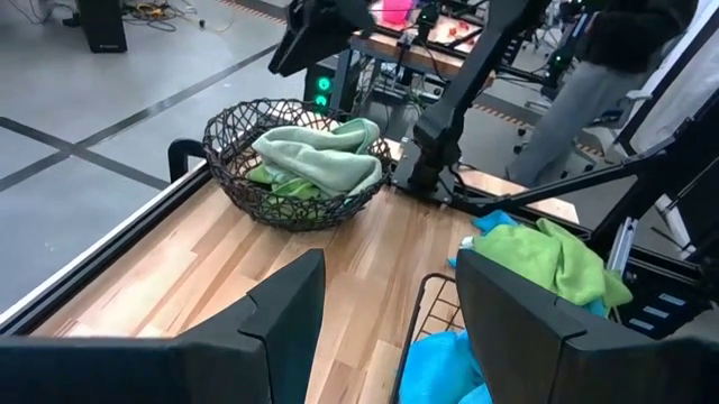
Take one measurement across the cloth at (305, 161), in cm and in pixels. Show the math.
Physical size ≈ 20.1 cm
Endpoints: (257, 166), (369, 155)
Size in pixels = √((369 − 257)² + (166 − 155)²) = 113 px
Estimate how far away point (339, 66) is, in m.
1.890
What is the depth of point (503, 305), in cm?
7.8
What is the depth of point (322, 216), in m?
0.567
